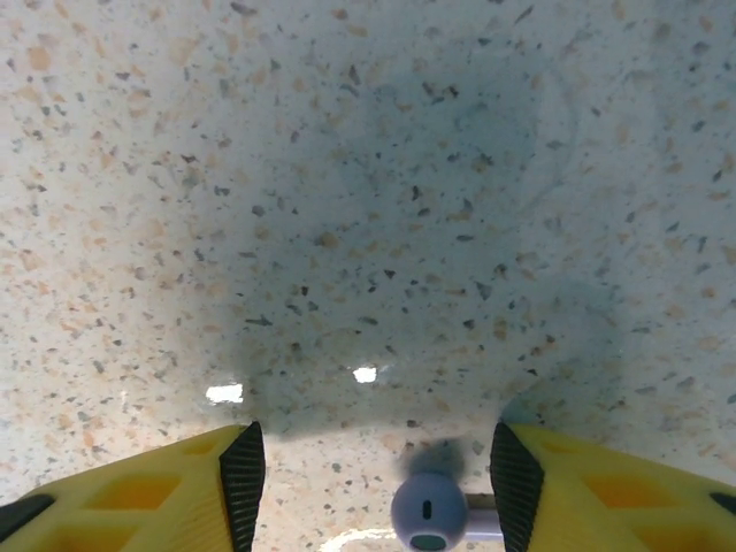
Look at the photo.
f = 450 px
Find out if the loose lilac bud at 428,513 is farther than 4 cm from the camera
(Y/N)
Y.
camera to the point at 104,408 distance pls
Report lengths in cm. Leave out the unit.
10.5
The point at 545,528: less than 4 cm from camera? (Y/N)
N.
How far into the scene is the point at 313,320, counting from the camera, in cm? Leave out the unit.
8.9
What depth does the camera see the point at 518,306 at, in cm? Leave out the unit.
8.2
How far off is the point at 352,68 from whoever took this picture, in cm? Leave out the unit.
7.4
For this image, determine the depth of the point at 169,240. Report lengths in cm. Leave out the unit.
8.9
